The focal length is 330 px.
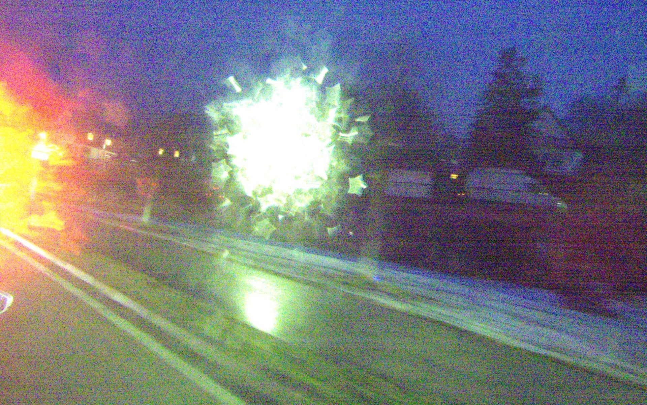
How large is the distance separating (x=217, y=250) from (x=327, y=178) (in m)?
12.7

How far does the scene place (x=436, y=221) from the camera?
1955cm

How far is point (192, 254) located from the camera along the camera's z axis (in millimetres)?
8364

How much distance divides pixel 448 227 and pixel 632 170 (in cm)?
6211

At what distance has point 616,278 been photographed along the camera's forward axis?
43.1 ft

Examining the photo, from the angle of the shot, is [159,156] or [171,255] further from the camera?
[159,156]

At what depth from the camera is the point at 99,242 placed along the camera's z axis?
26.3 feet

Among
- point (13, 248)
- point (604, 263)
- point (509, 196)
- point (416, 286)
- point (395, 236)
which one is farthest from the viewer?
point (509, 196)

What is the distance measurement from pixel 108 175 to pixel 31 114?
709cm

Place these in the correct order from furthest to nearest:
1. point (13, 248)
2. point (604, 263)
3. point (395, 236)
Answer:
point (395, 236) > point (604, 263) > point (13, 248)

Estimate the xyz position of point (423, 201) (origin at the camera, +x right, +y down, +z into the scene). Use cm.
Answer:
(700, -70, 2355)

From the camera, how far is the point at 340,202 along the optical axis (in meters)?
21.5

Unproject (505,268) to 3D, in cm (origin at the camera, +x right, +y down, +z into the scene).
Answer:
(974, 295, 1796)

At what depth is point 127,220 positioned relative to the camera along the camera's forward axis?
16.5 metres

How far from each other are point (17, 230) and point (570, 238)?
811 inches

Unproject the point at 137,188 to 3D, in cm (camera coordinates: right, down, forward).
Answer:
(-1509, -182, 2682)

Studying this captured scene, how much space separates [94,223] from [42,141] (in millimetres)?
9897

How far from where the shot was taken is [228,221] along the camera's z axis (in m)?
23.9

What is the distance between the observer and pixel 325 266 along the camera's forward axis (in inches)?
433

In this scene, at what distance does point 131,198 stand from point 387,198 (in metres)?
20.5

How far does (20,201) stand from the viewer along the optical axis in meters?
17.4

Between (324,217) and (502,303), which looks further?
(324,217)

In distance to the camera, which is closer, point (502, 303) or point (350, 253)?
point (502, 303)
